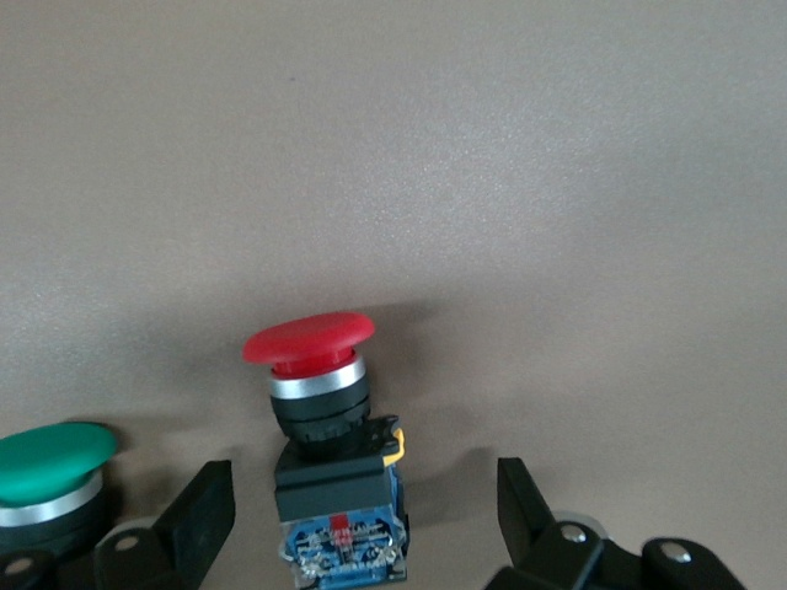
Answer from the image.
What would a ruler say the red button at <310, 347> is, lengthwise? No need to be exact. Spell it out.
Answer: four centimetres
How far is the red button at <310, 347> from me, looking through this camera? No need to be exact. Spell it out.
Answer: fourteen centimetres
